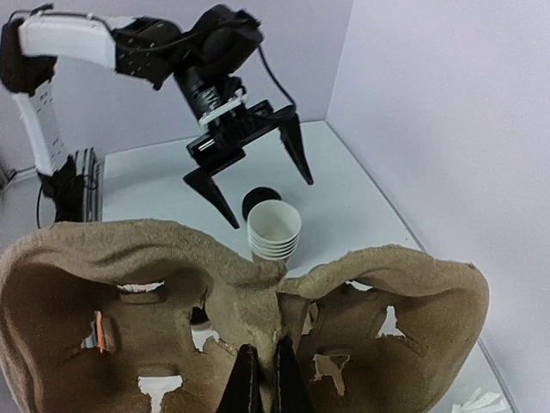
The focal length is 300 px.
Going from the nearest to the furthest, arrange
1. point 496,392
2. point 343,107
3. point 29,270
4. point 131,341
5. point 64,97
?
point 29,270
point 131,341
point 496,392
point 64,97
point 343,107

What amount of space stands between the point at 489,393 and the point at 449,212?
42.0 centimetres

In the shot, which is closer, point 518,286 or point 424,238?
point 518,286

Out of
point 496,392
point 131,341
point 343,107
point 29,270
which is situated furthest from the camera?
point 343,107

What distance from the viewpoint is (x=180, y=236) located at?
8.2 cm

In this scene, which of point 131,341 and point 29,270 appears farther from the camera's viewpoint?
point 131,341

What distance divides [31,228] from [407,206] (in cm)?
95.1

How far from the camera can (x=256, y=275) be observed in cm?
8.6

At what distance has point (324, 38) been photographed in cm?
73.9

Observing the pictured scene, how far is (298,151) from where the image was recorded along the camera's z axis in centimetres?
31.4

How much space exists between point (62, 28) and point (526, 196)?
760mm

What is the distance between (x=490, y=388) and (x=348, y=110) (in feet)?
2.717

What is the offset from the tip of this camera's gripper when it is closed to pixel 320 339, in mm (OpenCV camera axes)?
(26, 13, 41)

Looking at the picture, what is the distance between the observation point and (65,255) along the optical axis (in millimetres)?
77

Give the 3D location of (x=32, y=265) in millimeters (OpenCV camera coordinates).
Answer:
(-83, 20, 79)

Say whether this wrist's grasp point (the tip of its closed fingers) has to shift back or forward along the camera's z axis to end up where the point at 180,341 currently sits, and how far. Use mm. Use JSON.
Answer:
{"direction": "forward", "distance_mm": 28}

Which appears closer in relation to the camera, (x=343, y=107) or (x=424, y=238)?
(x=424, y=238)

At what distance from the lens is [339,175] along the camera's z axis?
0.790m

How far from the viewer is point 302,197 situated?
722mm

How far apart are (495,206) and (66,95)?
3.274 feet

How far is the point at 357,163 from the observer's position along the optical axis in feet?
2.744

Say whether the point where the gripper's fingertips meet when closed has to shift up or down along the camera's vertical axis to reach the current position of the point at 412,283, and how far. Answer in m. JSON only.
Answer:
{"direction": "up", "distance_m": 0.024}

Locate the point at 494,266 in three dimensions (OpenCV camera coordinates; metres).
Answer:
(0.460, 0.121, 0.473)

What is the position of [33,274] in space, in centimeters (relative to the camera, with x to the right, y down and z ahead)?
(-8.6, 2.5, 8.2)

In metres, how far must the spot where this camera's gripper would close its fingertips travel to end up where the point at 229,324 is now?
0.017

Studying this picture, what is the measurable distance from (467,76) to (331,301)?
563 millimetres

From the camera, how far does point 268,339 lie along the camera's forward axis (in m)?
0.082
